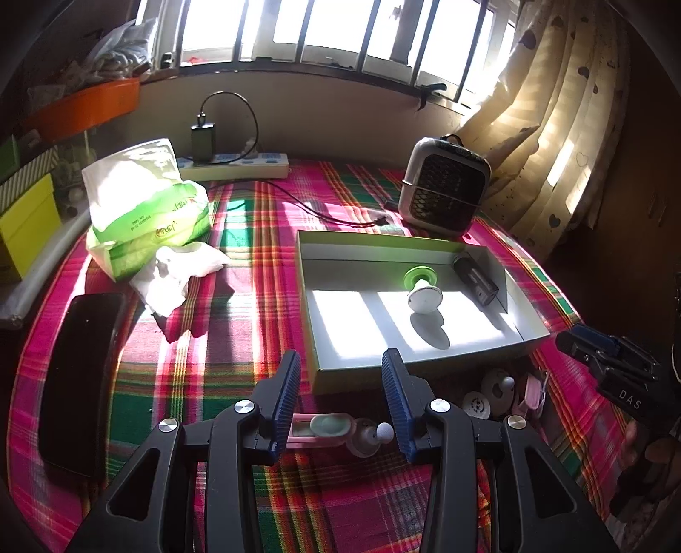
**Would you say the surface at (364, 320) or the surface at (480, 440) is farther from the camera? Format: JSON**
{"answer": "surface at (364, 320)"}

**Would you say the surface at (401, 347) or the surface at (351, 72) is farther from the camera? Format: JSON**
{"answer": "surface at (351, 72)"}

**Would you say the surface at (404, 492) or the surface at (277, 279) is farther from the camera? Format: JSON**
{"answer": "surface at (277, 279)"}

